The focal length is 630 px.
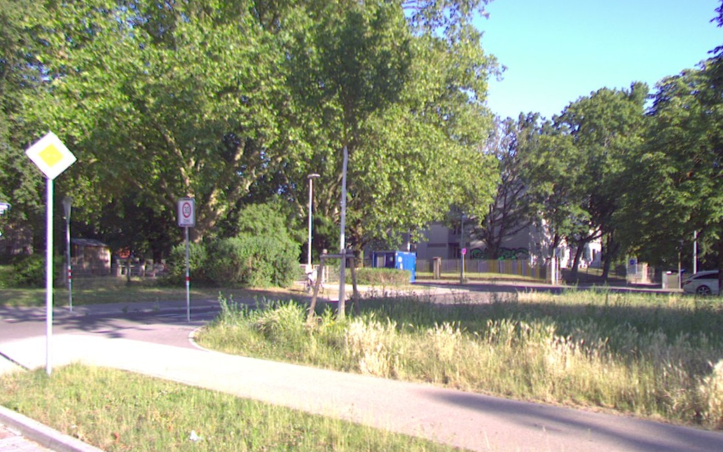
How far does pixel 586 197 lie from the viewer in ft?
176

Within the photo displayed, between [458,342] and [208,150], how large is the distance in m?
16.1

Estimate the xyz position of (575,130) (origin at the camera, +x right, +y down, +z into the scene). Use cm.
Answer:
(1951, -850, 5732)

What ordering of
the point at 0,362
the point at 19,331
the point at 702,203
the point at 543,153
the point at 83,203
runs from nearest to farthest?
the point at 0,362
the point at 19,331
the point at 702,203
the point at 83,203
the point at 543,153

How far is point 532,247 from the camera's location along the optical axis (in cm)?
6841

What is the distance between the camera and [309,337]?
31.4 ft

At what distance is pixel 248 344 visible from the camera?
10.1 meters

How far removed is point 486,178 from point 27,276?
104 ft

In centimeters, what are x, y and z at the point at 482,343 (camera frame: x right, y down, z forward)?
(155, 146, 796)

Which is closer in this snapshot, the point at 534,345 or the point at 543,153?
the point at 534,345

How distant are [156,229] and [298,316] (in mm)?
52631

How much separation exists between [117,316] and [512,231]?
57.2m

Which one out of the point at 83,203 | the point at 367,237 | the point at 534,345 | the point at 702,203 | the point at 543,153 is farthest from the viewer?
the point at 367,237

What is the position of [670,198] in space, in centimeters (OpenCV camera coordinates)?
(1446, -126, 2901)

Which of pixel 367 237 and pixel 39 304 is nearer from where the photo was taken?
pixel 39 304

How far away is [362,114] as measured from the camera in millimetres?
11670

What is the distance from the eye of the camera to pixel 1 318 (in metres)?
16.0

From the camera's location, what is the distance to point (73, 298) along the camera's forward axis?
72.7ft

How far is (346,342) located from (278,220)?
24081 millimetres

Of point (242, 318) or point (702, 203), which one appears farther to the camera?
point (702, 203)

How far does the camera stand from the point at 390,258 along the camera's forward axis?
177ft

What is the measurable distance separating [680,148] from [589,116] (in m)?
24.6

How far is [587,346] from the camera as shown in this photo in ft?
23.3
